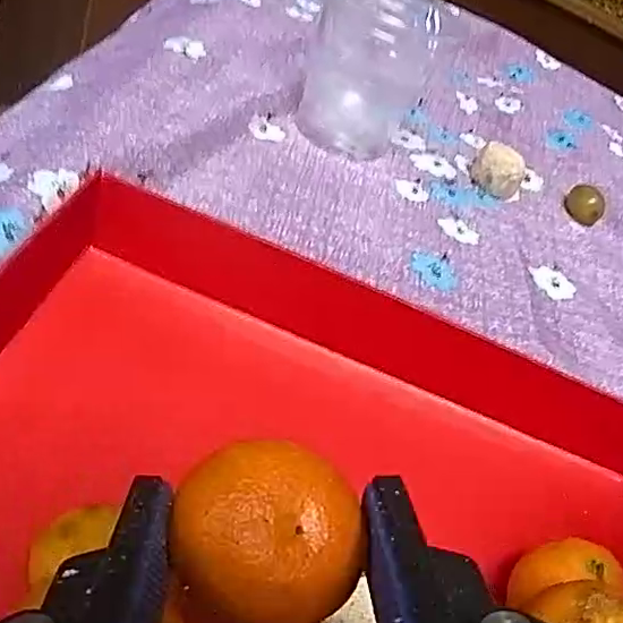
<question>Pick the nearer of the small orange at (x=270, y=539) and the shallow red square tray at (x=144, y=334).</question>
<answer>It's the small orange.</answer>
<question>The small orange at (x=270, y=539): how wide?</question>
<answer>I'd say 3.3 centimetres.</answer>
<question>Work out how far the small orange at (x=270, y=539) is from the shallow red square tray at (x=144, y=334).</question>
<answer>~12.9 centimetres</answer>
